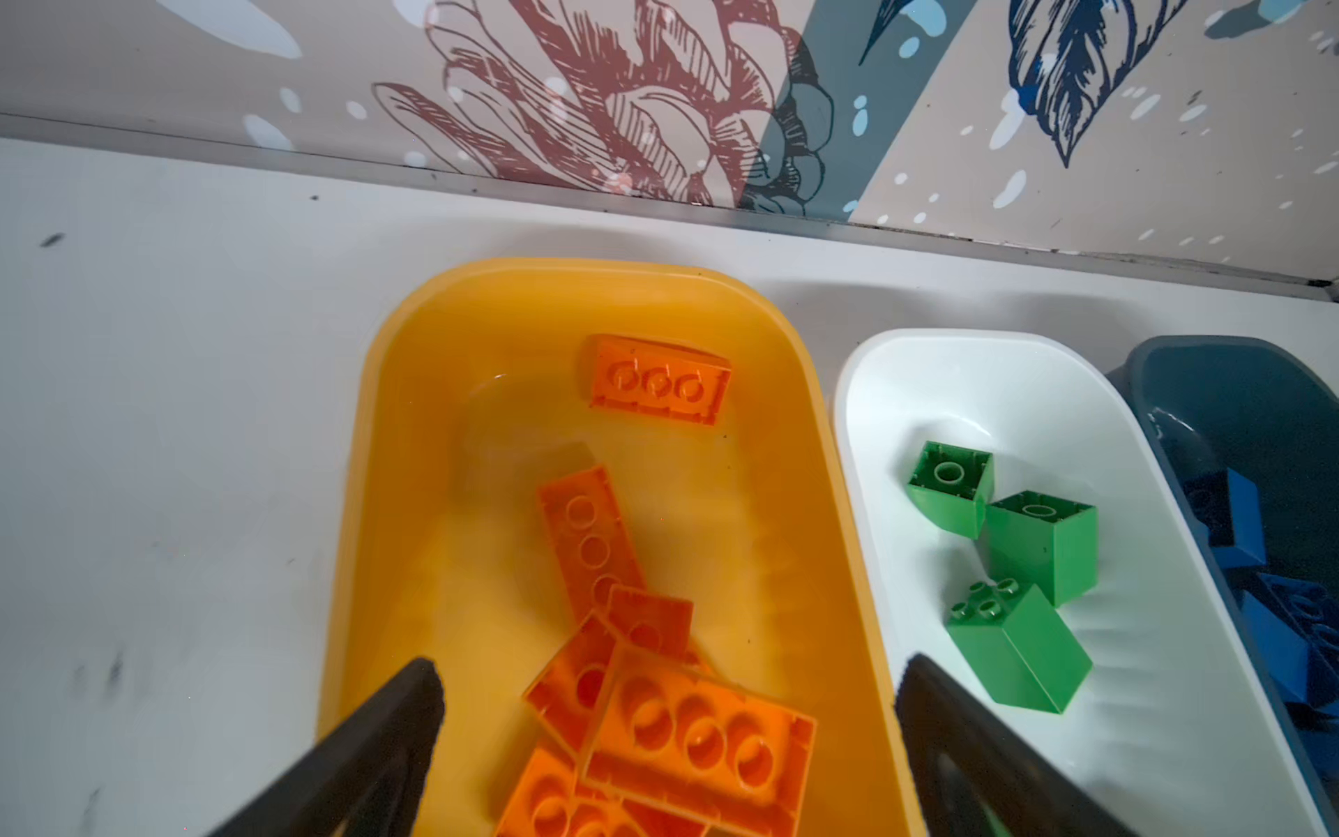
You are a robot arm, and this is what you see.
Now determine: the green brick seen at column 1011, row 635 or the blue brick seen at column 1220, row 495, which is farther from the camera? the blue brick
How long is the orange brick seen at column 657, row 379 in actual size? 6.4 centimetres
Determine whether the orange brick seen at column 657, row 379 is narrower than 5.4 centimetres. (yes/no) yes
